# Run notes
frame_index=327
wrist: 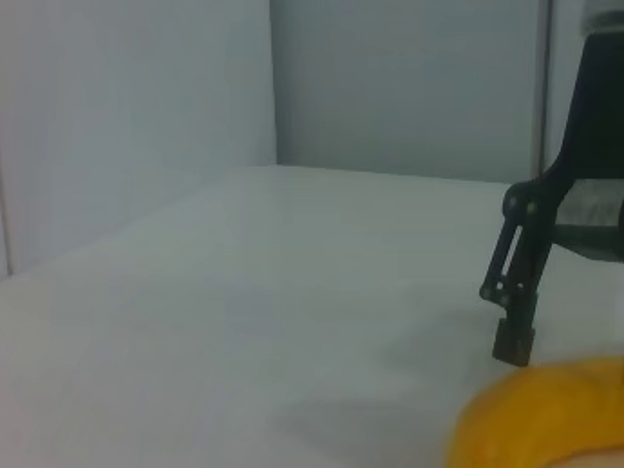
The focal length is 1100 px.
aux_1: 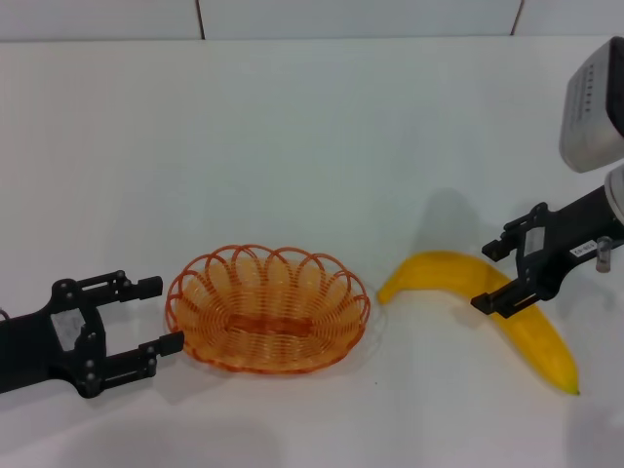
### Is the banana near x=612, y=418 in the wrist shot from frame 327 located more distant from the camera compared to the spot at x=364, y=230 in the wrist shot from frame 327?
No.

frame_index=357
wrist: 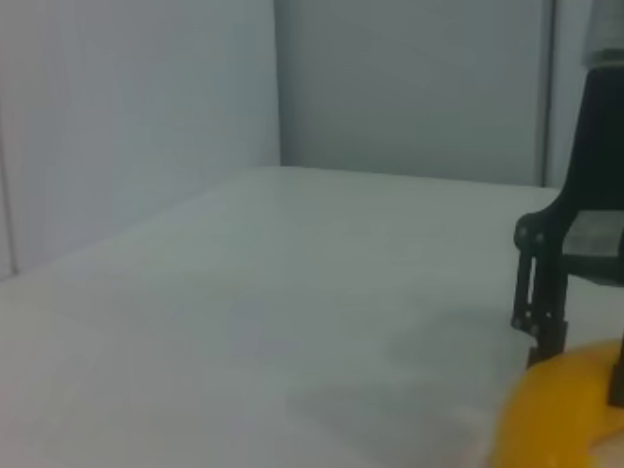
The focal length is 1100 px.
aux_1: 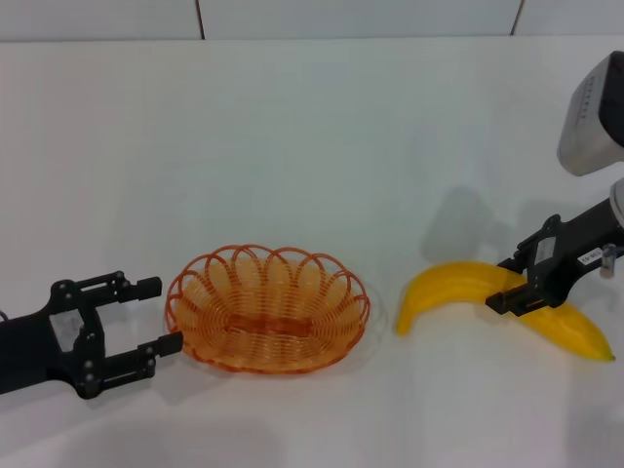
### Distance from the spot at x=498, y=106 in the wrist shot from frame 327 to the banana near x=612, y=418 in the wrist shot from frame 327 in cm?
57.9 cm.

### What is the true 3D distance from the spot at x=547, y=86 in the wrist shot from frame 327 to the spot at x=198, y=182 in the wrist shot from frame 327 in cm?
33.0 cm.

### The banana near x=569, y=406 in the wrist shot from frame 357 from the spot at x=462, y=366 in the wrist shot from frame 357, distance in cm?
10.6 cm.

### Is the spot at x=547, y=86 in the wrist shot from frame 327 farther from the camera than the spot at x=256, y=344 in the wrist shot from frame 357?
Yes.

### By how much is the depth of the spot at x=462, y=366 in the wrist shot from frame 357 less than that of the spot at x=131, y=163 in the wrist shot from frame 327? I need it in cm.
29.7 cm.

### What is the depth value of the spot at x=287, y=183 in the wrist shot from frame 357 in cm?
102.3 cm.

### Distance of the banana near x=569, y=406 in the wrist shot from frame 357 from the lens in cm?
48.6 cm.

